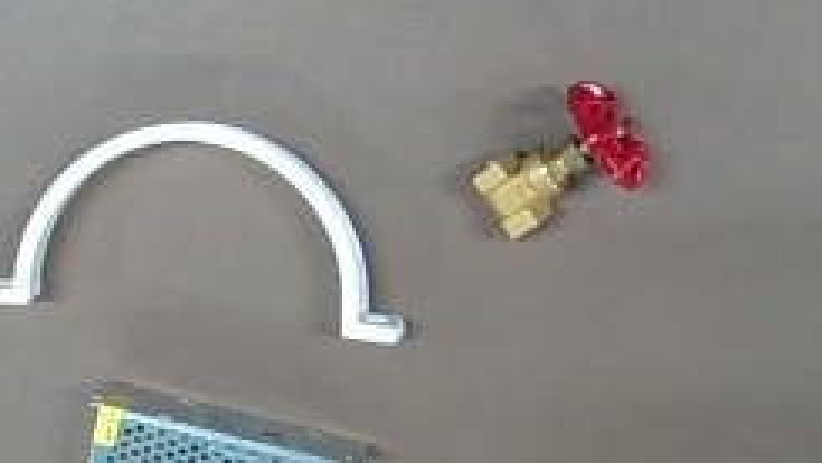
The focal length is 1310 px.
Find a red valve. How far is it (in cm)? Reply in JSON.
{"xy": [622, 152], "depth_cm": 55.9}
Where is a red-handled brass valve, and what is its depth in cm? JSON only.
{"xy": [525, 182], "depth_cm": 57.7}
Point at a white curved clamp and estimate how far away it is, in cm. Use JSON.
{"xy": [1, 293], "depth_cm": 60.4}
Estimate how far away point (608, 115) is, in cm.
56.3
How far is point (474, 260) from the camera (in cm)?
61.0
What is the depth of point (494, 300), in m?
0.613
